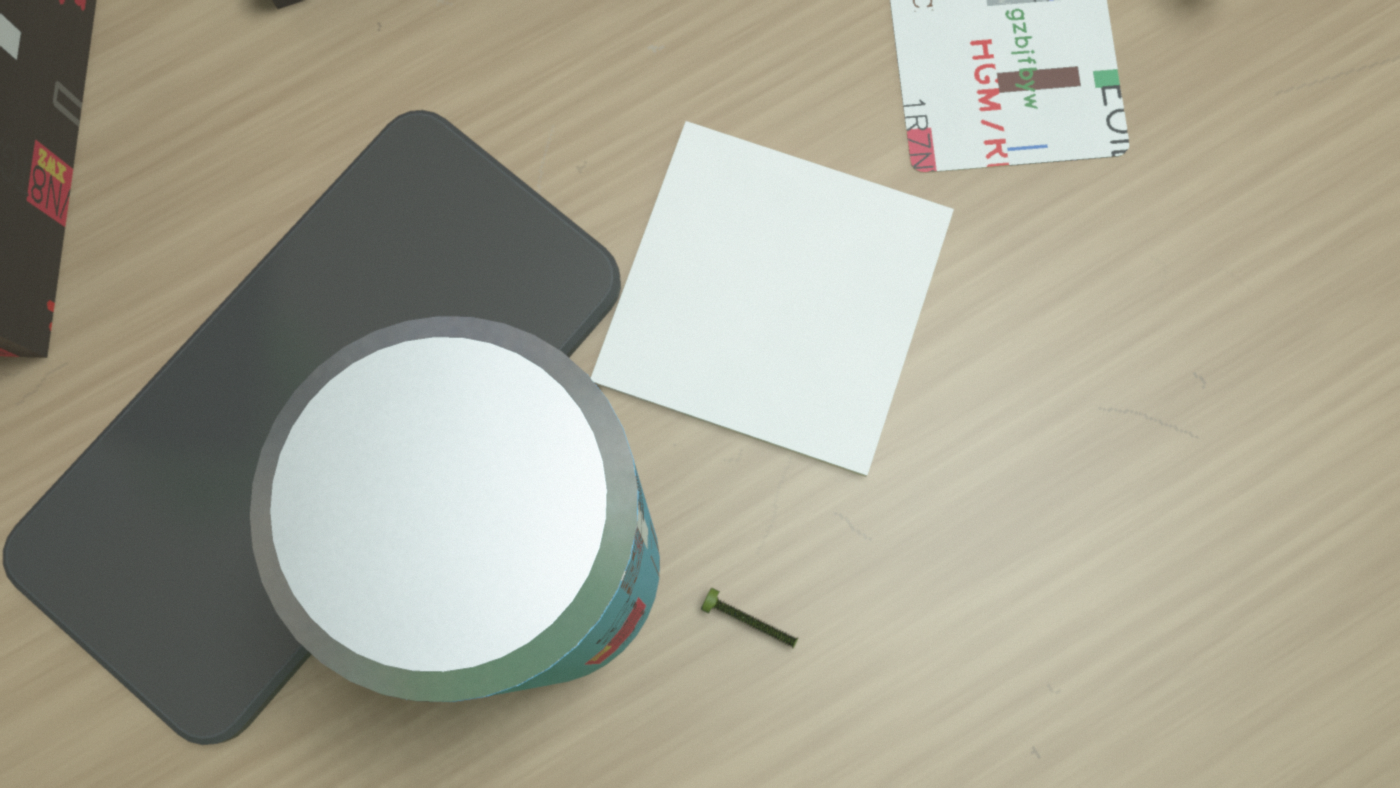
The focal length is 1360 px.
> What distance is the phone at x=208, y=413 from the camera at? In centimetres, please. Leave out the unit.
31
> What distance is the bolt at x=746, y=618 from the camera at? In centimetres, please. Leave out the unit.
31
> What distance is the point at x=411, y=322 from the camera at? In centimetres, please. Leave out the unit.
19
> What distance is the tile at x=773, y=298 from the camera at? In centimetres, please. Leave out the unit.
32
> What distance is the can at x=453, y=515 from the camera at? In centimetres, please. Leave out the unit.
18
